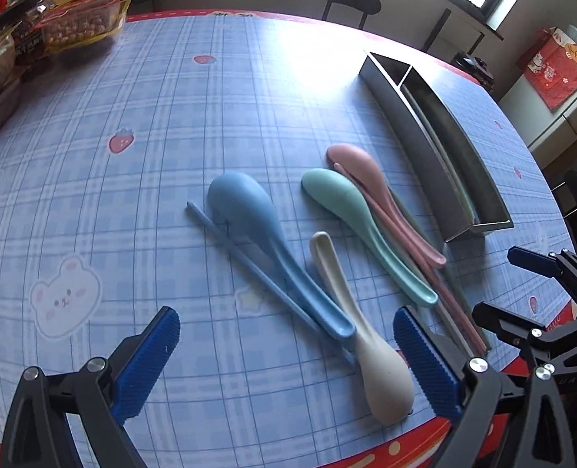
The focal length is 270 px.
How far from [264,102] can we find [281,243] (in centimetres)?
16.2

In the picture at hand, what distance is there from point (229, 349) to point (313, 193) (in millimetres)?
129

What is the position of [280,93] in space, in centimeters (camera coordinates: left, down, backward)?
(0.9, -15.4, -26.7)

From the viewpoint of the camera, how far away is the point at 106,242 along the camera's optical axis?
15.8cm

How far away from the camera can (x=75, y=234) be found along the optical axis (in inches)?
6.04

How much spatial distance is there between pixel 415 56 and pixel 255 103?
1.552ft

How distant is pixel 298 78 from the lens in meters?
0.290

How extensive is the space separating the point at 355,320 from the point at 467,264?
152mm

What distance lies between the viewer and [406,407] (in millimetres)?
142

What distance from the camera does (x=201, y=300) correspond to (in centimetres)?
16.1

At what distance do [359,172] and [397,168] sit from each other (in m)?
0.067

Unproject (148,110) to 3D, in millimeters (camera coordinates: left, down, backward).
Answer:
(136, -121, -217)

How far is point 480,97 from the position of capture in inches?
19.21

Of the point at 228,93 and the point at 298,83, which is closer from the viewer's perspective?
the point at 228,93

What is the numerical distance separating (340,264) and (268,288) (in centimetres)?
5.3

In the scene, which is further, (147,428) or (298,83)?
(298,83)

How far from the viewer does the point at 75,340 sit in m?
0.125

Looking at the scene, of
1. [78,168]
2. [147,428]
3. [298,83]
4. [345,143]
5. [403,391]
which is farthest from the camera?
[298,83]

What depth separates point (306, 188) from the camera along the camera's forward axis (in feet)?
0.692

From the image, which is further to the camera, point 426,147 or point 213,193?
point 426,147

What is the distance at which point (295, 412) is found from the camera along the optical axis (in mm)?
143

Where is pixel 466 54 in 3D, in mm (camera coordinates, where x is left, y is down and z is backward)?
(-970, -982, -974)

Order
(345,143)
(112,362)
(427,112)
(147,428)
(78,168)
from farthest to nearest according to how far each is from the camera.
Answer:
1. (427,112)
2. (345,143)
3. (78,168)
4. (147,428)
5. (112,362)
